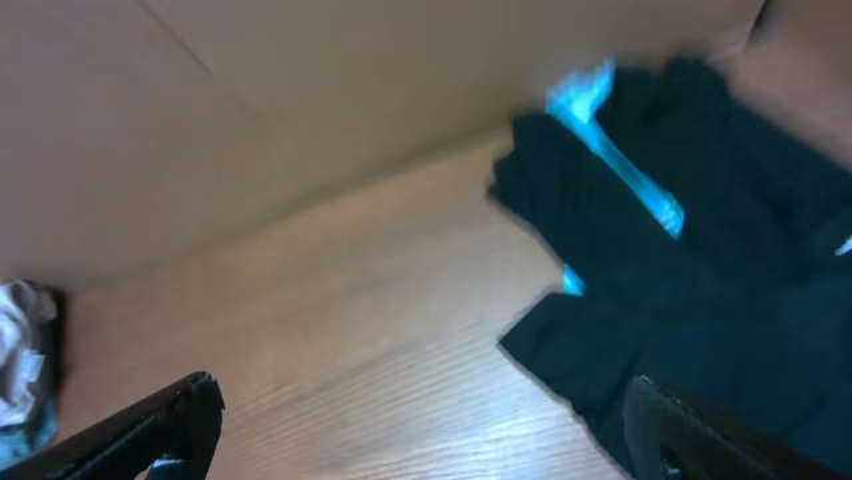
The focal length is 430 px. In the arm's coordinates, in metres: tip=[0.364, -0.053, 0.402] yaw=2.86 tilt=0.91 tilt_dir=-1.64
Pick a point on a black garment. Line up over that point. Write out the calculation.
Black garment: pixel (711, 312)
Spot straight below the gripper: (524, 439)
Error right in the image ~ 0.197 m
Error up in the image ~ 0.114 m
Image right, in the arm's axes = (cos(yaw), sin(yaw)) = (cos(2.86), sin(2.86)) = (-0.961, 0.278)
Image up, in the arm's axes = (-sin(yaw), cos(yaw)) = (-0.278, -0.961)
Move = error right * image right + error up * image up = 0.197 * (-0.961, 0.278) + 0.114 * (-0.278, -0.961) = (-0.221, -0.055) m
New position = tip + move = (0.364, -0.053) + (-0.221, -0.055) = (0.143, -0.108) m
Length of the move = sqrt((-0.221)**2 + (-0.055)**2) = 0.228 m
Lined up to begin with (within 0.02 m)? 0.228 >= 0.02, so no
